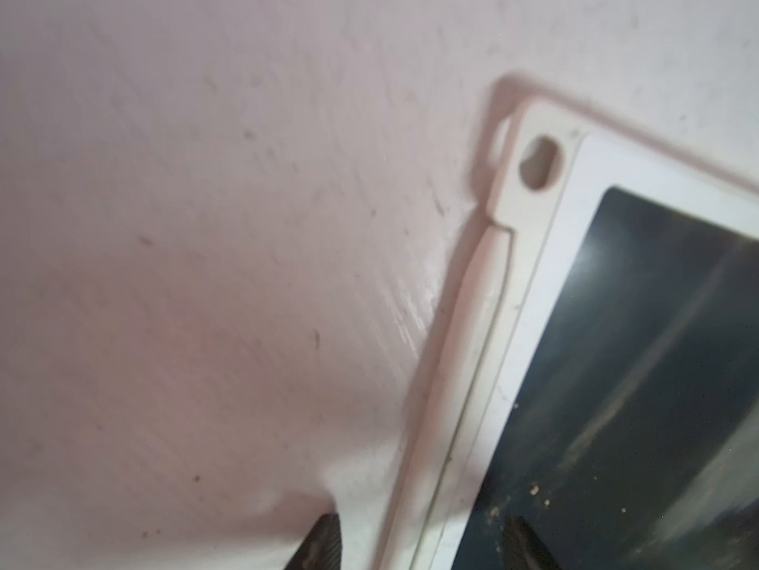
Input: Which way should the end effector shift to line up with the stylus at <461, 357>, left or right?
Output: Right.
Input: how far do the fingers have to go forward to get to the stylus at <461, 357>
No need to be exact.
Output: 1 centimeter.
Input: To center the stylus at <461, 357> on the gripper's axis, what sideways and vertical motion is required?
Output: Move the gripper 0.010 m right and 0.043 m up.
